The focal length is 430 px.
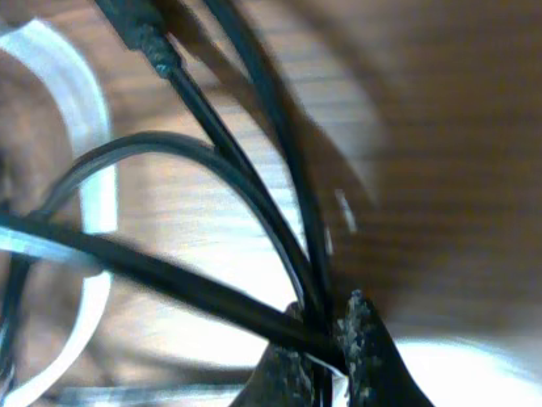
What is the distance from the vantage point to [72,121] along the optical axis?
0.378ft

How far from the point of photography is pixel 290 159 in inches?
3.52

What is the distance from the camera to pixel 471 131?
0.075 m

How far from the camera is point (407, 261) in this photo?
8.7 cm

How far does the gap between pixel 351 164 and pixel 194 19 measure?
46 mm

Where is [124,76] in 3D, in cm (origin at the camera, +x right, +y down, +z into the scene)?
(-3.4, -3.0, 10.5)

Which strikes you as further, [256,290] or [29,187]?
[29,187]

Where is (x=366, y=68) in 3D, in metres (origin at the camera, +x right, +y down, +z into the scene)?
(0.018, -0.026, 0.079)

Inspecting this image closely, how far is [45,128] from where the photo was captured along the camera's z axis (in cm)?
12.0

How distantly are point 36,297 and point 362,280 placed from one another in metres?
0.108

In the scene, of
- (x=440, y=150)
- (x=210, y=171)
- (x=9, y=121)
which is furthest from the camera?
(x=9, y=121)

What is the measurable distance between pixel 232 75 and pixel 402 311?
63 millimetres

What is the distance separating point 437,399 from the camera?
0.094 metres

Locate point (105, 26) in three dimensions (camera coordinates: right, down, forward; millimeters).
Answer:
(-38, -41, 102)

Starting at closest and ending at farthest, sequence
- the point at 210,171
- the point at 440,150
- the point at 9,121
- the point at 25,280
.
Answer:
the point at 440,150 → the point at 210,171 → the point at 9,121 → the point at 25,280

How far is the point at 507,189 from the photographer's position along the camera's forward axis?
2.97 inches

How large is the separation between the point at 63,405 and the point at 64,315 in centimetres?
3.4

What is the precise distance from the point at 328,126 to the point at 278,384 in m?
0.049

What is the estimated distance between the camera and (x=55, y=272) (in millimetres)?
140

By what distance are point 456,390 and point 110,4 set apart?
0.114 meters

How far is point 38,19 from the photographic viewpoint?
10.9 centimetres

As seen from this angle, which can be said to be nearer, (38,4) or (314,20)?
(314,20)
